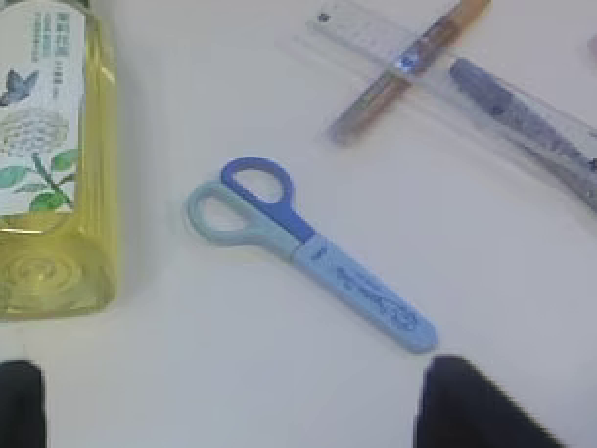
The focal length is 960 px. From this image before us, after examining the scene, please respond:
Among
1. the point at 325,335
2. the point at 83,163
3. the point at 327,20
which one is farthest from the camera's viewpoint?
the point at 327,20

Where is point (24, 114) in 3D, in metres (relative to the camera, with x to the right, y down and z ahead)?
(-0.109, -0.043, 0.373)

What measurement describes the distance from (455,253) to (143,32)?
198mm

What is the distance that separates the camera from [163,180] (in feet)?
1.440

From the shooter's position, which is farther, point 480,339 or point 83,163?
point 480,339

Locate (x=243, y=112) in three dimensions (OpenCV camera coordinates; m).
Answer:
(-0.027, -0.055, 0.467)

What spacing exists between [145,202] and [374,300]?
11.2 centimetres

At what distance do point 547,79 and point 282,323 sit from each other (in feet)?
0.649

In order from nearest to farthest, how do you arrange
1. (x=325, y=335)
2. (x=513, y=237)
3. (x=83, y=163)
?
1. (x=83, y=163)
2. (x=325, y=335)
3. (x=513, y=237)

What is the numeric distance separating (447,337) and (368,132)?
0.368 feet

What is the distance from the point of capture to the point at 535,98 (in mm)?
484

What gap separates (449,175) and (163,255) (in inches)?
5.47

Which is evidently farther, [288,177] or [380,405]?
[288,177]

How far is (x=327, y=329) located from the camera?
0.402 meters

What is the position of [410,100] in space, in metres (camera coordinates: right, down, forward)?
(0.055, -0.061, 0.480)

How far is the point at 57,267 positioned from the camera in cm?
36.3

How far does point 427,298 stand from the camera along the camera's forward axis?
415mm

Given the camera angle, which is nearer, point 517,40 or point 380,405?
point 380,405

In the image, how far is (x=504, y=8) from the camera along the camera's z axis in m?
0.525

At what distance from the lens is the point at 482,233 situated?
0.436 meters

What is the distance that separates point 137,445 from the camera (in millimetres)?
366

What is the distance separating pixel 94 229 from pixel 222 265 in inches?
2.94

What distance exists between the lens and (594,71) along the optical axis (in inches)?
19.77
